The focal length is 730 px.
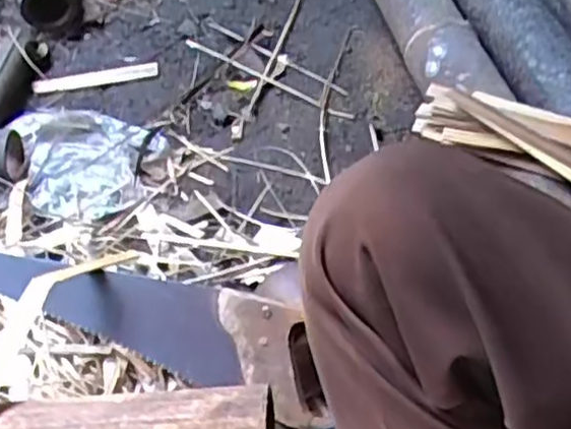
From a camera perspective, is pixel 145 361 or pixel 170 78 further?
pixel 170 78

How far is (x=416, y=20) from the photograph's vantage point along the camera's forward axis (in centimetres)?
90.8

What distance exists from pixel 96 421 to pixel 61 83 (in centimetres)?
59.7

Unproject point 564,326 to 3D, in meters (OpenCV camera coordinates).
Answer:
(0.132, 0.053, 0.352)

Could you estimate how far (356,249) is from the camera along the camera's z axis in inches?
13.90

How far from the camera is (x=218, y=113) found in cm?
100.1

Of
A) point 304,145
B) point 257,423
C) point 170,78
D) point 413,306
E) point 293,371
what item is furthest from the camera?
point 170,78

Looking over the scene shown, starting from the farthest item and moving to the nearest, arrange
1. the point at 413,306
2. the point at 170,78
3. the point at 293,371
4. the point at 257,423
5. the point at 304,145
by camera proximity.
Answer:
1. the point at 170,78
2. the point at 304,145
3. the point at 293,371
4. the point at 257,423
5. the point at 413,306

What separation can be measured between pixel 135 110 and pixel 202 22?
0.225 meters

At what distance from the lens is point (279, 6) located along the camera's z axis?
1179 mm

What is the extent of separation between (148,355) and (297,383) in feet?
0.488

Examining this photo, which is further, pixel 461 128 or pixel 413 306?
pixel 461 128

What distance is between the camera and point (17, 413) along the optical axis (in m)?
0.595

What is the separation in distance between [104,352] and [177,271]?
142 mm

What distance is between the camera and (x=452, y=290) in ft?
1.140

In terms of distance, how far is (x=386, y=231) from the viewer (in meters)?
0.348

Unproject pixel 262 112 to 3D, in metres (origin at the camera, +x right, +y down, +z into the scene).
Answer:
(-0.032, -0.140, 0.996)

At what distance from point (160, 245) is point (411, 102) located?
0.398 m

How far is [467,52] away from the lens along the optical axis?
851 mm

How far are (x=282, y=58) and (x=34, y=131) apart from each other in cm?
37.5

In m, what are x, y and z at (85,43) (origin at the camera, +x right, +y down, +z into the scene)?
(-0.304, -0.261, 1.089)

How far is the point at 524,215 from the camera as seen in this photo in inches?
14.09
